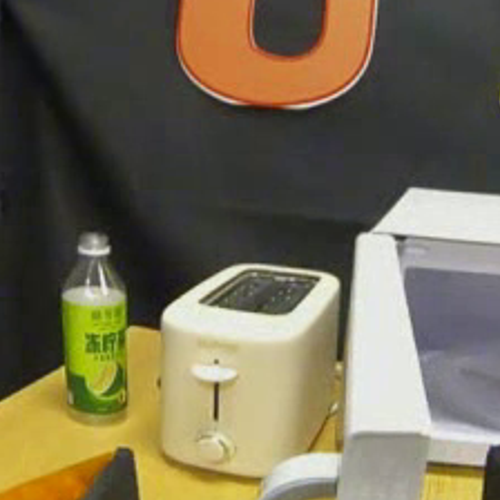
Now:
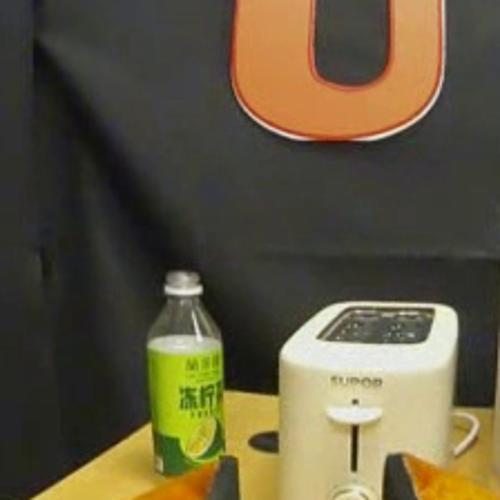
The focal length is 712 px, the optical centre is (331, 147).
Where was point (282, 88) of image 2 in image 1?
[221, 54]
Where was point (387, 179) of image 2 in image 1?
[312, 146]
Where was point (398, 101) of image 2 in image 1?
[326, 73]
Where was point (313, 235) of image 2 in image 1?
[241, 193]
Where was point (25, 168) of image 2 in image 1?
out of view
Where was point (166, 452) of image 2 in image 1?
[75, 388]
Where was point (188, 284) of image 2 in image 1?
[98, 245]
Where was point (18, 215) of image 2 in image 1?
out of view
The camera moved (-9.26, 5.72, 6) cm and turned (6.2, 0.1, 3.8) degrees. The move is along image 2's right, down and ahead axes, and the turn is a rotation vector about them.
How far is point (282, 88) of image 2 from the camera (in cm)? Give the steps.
Same point in image 1: (221, 54)
Lens distortion: too large to triangulate
Depth by eye ≈ 86.7 cm
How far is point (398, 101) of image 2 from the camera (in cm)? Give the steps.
Same point in image 1: (326, 73)
Lens distortion: too large to triangulate
Depth by eye ≈ 85.4 cm
